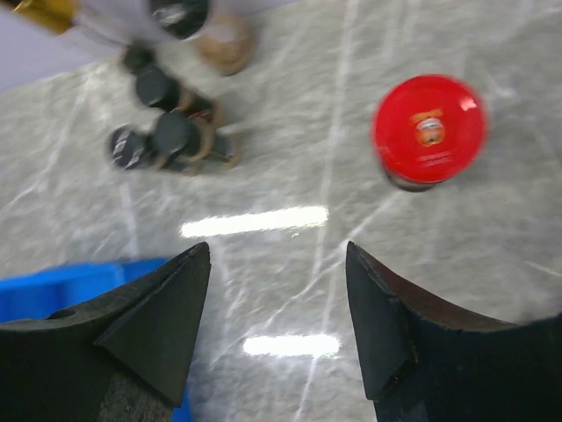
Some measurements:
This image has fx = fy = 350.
the blue tray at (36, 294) sideways distance from gripper ... Left: 32 centimetres.
the blue tray ahead of fingertips along the gripper's axis ... 11 centimetres.
